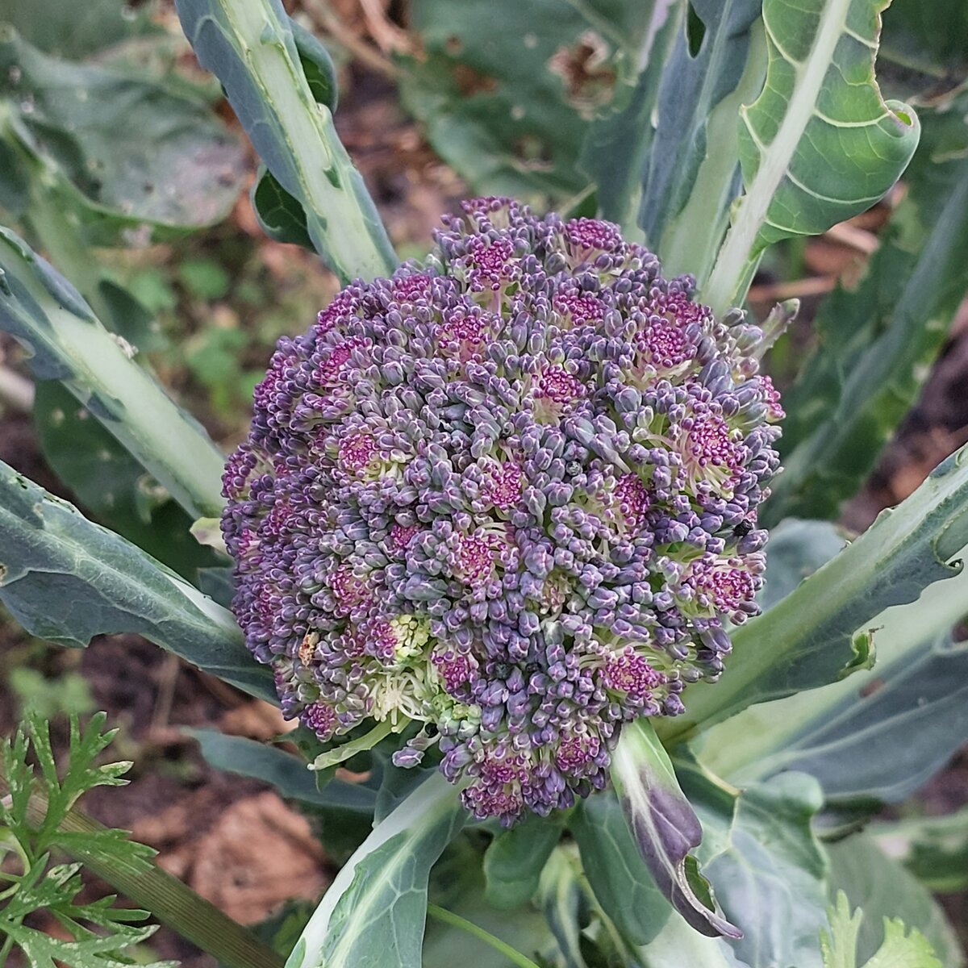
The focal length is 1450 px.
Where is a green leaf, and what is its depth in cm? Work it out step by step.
Position in the image: (664, 826)
Opposite edges: (625, 725), (707, 934)
Size in the image = sqrt((707 - 625)^2 + (934 - 725)^2) = 225 px
Real size ≈ 4.5 cm
Distance from the camera = focal length * real size / size in the image = 1450 * 4.5 / 225 = 29.0 cm
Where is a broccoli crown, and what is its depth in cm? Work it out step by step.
Position in the image: (503, 503)
Opposite edges: (397, 760), (634, 247)
Size in the image = sqrt((634 - 397)^2 + (760 - 247)^2) = 565 px
Real size ≈ 12.0 cm
Distance from the camera = focal length * real size / size in the image = 1450 * 12.0 / 565 = 30.8 cm
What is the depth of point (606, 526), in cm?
29.9
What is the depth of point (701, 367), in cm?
31.4
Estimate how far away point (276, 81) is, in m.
0.335
